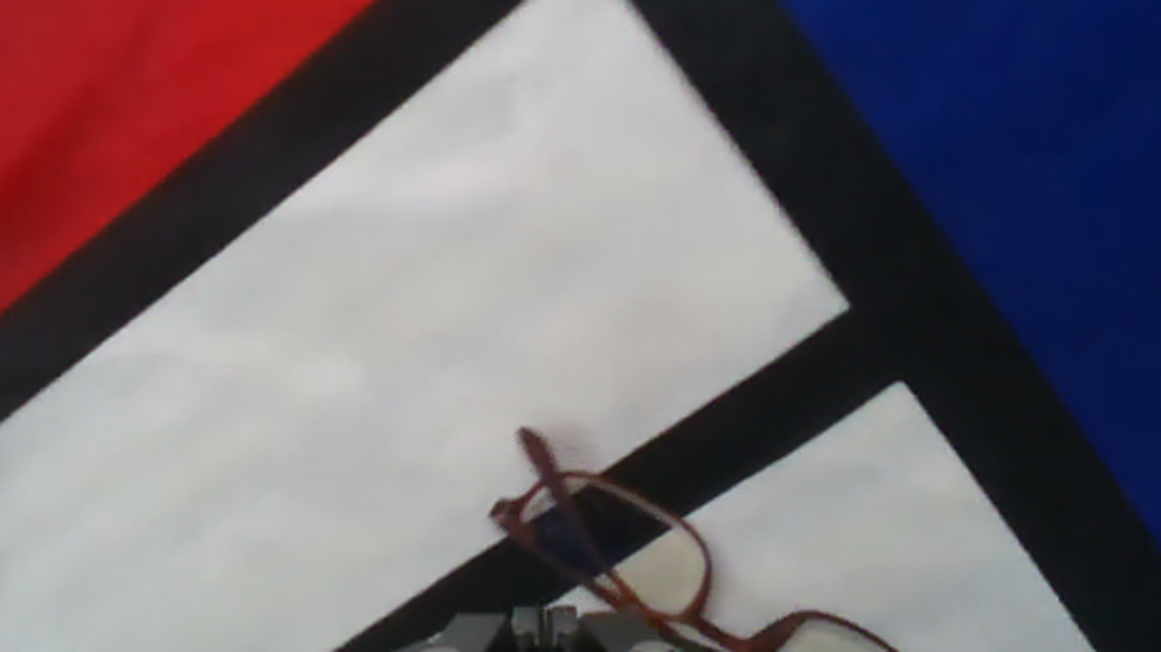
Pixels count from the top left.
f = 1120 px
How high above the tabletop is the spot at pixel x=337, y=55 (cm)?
0.0 centimetres
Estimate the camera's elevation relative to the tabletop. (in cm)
25.1 centimetres
